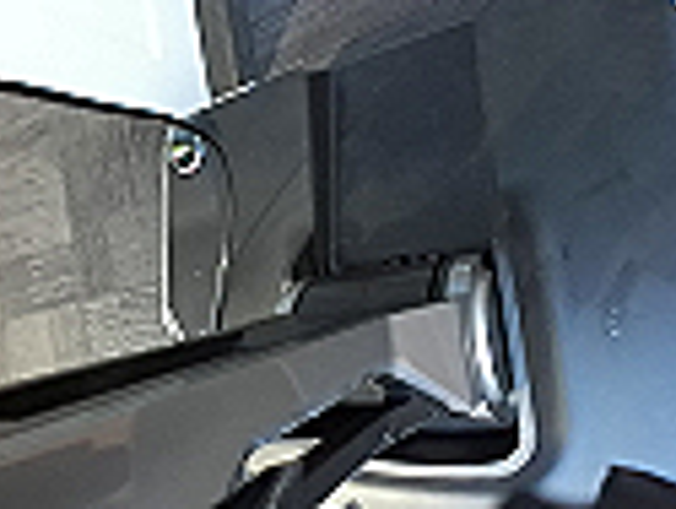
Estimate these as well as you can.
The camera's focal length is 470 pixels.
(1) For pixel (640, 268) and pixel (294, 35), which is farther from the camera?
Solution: pixel (294, 35)
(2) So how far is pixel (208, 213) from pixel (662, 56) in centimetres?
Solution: 47.8 centimeters
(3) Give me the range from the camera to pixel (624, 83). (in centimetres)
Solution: 35.9 centimeters
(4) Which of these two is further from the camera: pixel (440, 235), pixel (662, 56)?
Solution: pixel (440, 235)
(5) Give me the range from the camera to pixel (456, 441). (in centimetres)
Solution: 42.0 centimeters
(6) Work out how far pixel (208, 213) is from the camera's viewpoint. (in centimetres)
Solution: 57.9 centimeters
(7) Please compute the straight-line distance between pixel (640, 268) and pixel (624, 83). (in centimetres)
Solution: 14.7 centimeters
